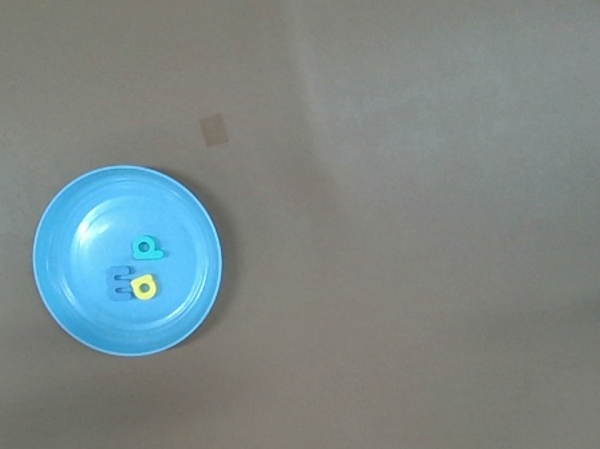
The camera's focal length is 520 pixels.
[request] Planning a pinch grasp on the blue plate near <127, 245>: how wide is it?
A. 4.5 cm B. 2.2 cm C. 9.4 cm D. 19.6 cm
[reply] D. 19.6 cm
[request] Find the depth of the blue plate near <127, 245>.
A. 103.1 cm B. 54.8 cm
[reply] B. 54.8 cm
